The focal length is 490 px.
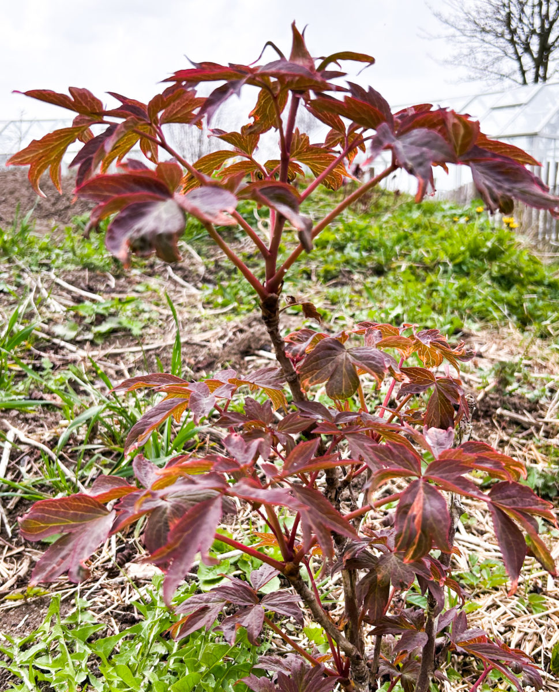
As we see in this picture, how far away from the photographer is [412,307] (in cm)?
301

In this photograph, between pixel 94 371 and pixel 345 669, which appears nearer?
pixel 345 669

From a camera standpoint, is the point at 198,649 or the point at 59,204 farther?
the point at 59,204

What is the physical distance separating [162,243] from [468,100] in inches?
486

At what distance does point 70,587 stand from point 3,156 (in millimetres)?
8477

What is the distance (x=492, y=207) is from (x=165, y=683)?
108 centimetres

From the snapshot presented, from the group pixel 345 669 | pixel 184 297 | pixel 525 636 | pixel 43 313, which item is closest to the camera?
pixel 345 669

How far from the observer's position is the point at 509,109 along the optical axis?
895 centimetres

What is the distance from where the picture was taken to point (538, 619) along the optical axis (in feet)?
4.54

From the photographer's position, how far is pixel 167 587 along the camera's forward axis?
0.47 m

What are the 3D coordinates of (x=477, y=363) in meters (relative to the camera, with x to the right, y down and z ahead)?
(1.06, 0.09, 2.62)

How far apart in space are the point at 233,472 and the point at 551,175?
8.76 m

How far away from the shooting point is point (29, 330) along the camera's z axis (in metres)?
2.12

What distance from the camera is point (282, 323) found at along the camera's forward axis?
2.86m

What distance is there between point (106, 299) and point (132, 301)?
0.20 m

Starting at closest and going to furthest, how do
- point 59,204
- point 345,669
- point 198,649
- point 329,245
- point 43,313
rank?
point 345,669
point 198,649
point 43,313
point 329,245
point 59,204

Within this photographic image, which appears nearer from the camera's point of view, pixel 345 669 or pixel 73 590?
pixel 345 669

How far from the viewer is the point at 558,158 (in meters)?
7.83

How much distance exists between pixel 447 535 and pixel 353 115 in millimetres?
511

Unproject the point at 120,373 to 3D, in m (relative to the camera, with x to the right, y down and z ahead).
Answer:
(-0.77, 0.13, 2.38)

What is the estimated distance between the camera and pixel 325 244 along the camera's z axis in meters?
4.23

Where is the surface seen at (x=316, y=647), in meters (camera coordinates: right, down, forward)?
(0.09, 0.73, 1.18)

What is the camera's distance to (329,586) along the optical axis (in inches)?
56.1
